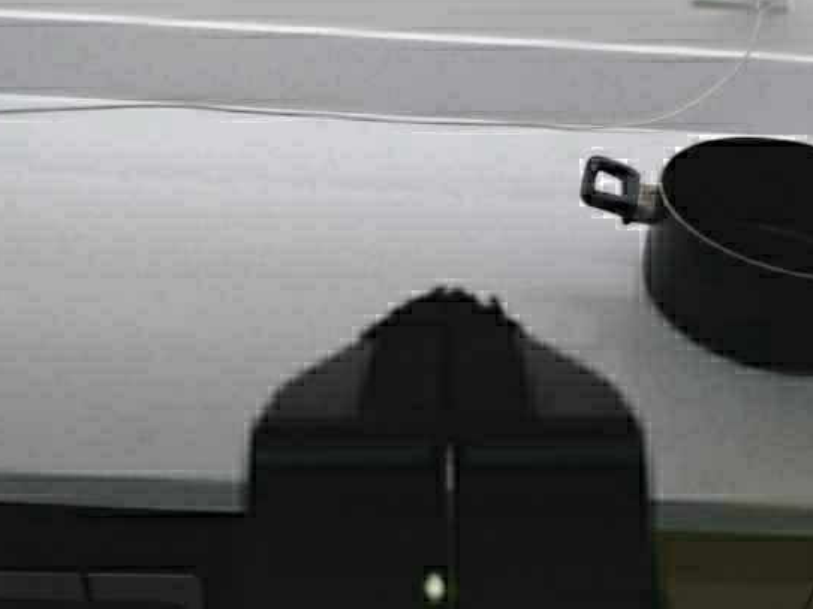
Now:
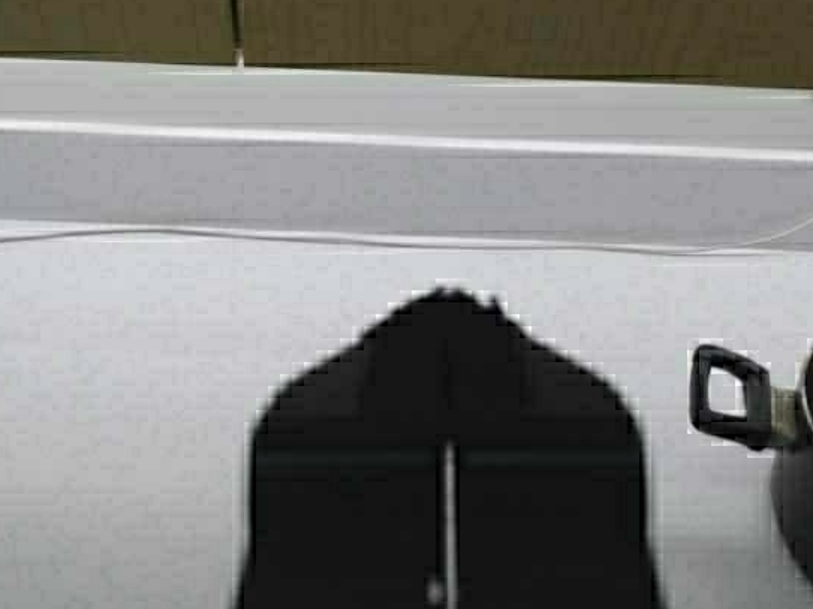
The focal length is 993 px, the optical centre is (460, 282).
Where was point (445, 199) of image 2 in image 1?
[409, 83]
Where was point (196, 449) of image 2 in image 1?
[224, 236]
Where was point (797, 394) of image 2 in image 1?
[657, 186]
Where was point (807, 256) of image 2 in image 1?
[690, 133]
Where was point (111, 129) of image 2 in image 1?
[148, 21]
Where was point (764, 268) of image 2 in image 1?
[656, 139]
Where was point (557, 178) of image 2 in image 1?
[497, 67]
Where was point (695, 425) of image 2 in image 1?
[583, 199]
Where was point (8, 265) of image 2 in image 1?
[65, 125]
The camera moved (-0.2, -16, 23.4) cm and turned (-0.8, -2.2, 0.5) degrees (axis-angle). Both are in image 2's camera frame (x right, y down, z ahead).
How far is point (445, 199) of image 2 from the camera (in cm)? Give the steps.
Same point in image 1: (409, 83)
Lens distortion: small
Corrected for the turn = (409, 83) rotated by (0.8, 2.2, -0.5) degrees = (445, 69)
Disparity in y = 69 - 199 = -130 px
Pixels from centre = 69 - 282 = -213 px
Depth = (focal length * move down - pixels from centre * move ahead) / disparity = (993 * (-16) - (-213) * 23.4) / (-130) = (-15888 - (-4984.2)) / (-130) = -10903.8 / (-130) = 83.9 cm
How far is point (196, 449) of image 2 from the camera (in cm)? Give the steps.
Same point in image 1: (224, 236)
Lens distortion: small
Corrected for the turn = (224, 236) rotated by (0.8, 2.2, -0.5) degrees = (263, 224)
Disparity in y = 224 - 449 = -225 px
Pixels from centre = 224 - 282 = -58 px
Depth = (focal length * move down - pixels from centre * move ahead) / disparity = (993 * (-16) - (-58) * 23.4) / (-225) = (-15888 - (-1357.2)) / (-225) = -14530.8 / (-225) = 64.6 cm
